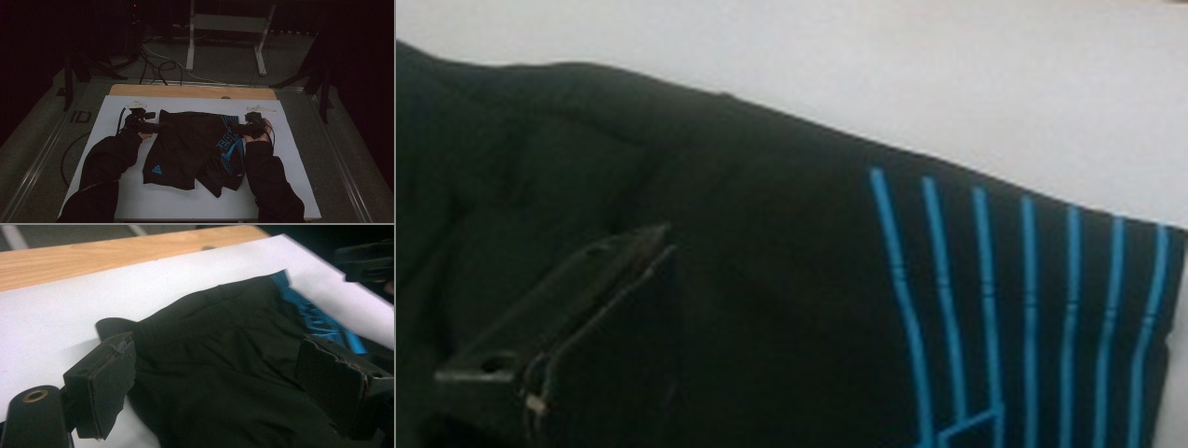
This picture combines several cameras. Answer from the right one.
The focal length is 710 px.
| the shorts at <1012, 312> compared to point <715, 256>, nearer | shorts at <1012, 312> |
| camera-to-point <459, 125> distance (mm) | 260 |
| larger camera distance point <1179, 188> or point <577, 138> | point <577, 138> |
